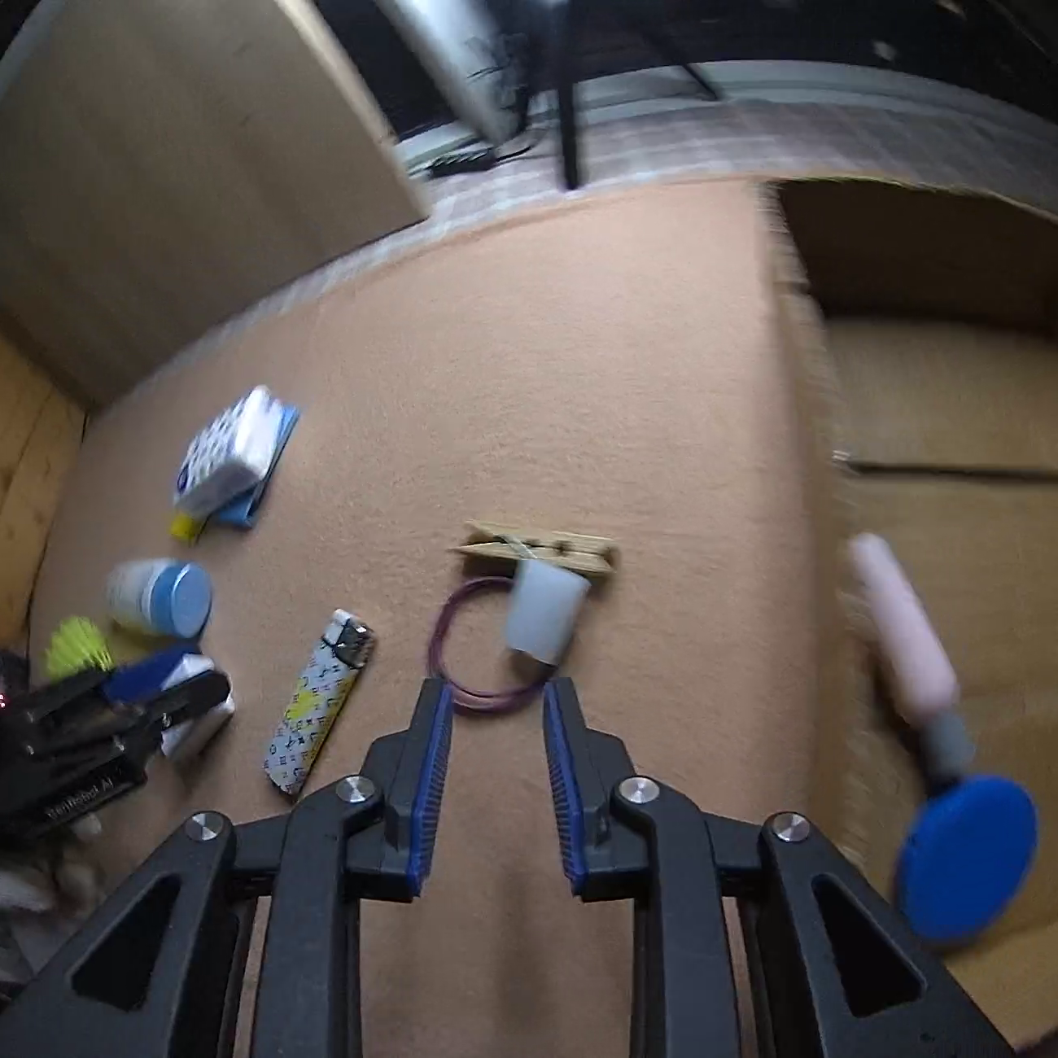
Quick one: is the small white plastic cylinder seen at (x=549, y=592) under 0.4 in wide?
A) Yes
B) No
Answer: B)
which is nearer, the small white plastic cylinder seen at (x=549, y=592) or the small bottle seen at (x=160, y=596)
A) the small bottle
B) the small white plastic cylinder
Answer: B)
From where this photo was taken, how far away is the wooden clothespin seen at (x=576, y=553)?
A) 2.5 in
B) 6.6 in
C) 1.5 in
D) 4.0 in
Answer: B)
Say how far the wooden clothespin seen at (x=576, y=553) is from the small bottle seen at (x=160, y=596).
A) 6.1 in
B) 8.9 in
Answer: B)
